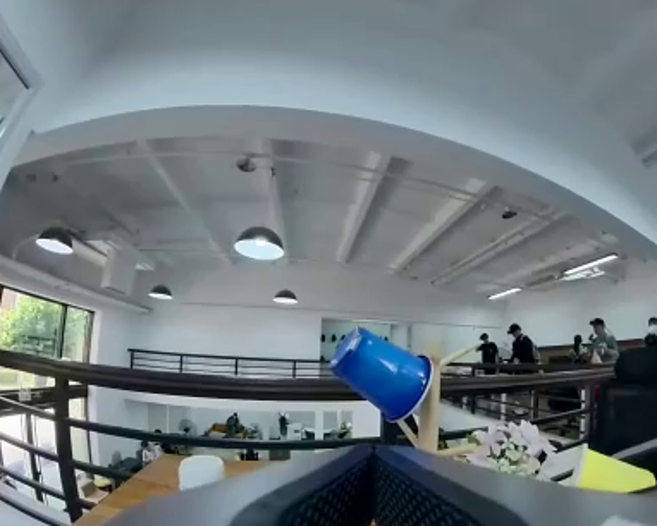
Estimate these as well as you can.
Of pixel x=300, y=148 and the blue cup near x=382, y=372, which lies nearer to the camera? Return JSON.
=> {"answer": "blue cup near x=382, y=372"}
What is the distance between the camera and pixel x=547, y=267 in m? Round it. Return JSON.
=> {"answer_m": 4.9}
What's the depth of pixel x=258, y=244 in this frame in m? Round it. Return JSON.
=> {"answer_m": 2.6}
Check: pixel x=573, y=241 nearer than 3 m to camera? Return JSON.
=> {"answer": false}
Does pixel x=497, y=241 lie farther from the camera than pixel x=245, y=265? Return JSON.
=> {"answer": false}
